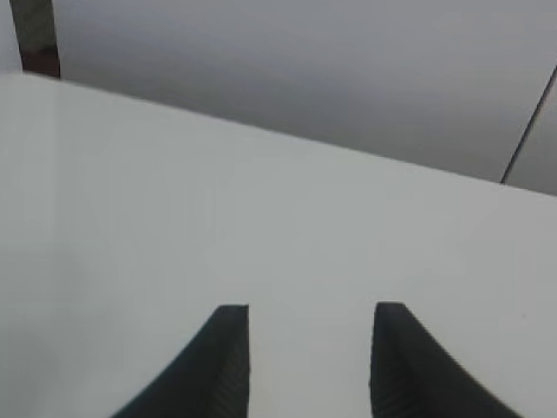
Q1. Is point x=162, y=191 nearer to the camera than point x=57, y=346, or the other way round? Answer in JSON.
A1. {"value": "point x=57, y=346"}

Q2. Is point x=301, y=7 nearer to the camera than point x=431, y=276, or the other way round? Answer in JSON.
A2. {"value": "point x=431, y=276"}

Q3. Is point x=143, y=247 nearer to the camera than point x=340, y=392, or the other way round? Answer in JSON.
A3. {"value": "point x=340, y=392"}

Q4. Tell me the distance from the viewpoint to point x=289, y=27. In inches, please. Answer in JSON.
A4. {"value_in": 18.4}

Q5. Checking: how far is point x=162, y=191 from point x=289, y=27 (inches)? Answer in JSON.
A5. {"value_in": 6.8}

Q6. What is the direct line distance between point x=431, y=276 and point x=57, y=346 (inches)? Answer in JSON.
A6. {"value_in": 8.1}

